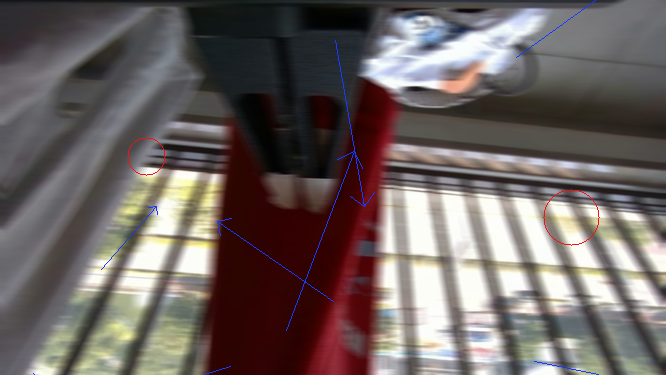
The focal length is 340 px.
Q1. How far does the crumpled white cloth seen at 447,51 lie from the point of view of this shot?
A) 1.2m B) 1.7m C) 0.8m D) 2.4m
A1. C)

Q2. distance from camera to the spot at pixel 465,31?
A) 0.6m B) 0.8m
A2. B)

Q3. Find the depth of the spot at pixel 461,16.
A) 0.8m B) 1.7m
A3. A)

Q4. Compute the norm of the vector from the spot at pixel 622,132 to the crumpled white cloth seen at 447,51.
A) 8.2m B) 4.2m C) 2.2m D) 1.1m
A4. D)

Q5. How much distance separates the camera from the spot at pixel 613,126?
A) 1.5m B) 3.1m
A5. A)

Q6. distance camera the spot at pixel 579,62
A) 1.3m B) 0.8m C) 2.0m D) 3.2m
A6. A)

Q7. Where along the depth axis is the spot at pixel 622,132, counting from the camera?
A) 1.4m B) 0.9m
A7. A)

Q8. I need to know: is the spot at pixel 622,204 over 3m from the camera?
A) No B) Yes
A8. A)

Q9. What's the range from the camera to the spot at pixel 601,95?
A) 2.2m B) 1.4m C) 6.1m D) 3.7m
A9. B)

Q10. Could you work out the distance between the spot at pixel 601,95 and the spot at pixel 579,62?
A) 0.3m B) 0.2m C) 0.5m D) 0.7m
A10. B)

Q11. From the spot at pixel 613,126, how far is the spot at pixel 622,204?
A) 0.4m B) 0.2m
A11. A)

